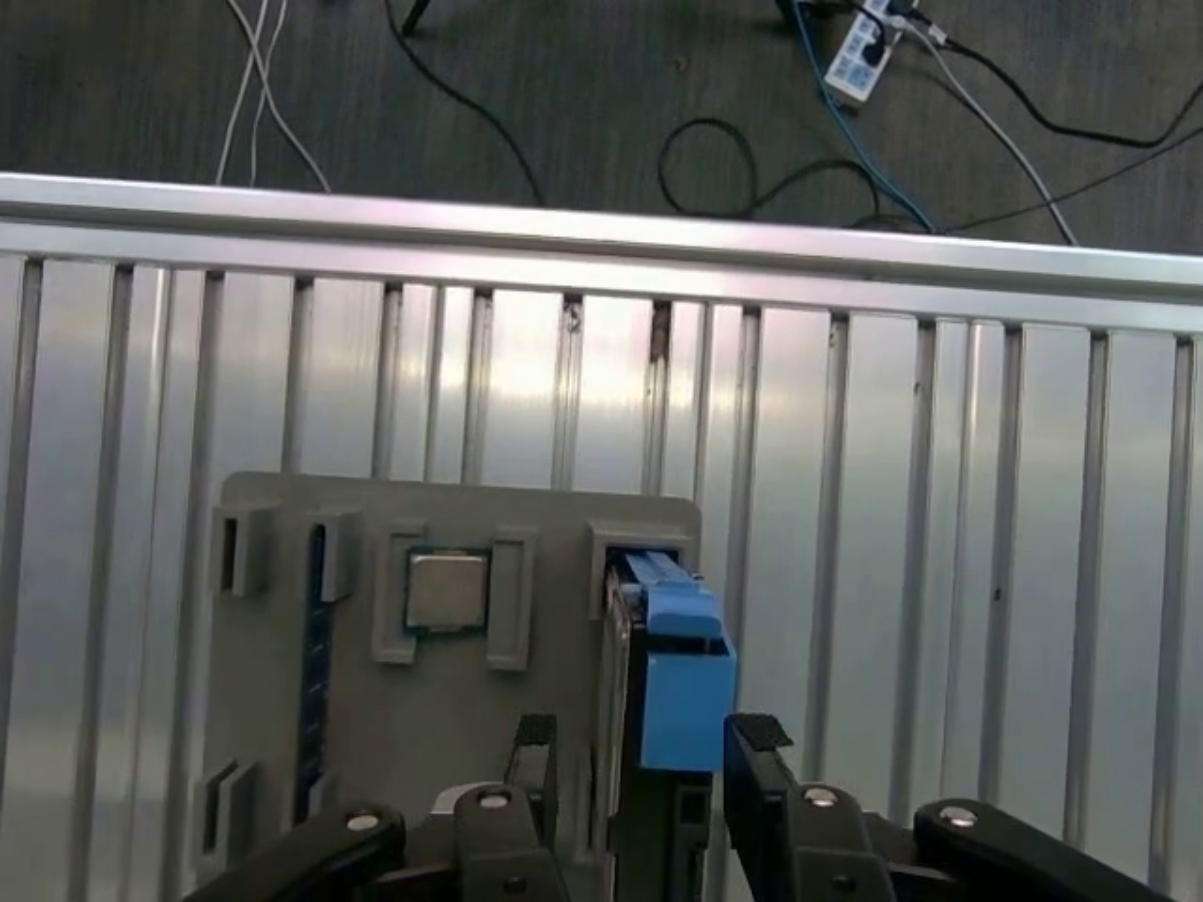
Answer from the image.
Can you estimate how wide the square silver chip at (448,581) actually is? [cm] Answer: The square silver chip at (448,581) has a width of 3.2 centimetres.
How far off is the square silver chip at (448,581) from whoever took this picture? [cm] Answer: From where the picture was taken, the square silver chip at (448,581) is about 31.0 centimetres away.
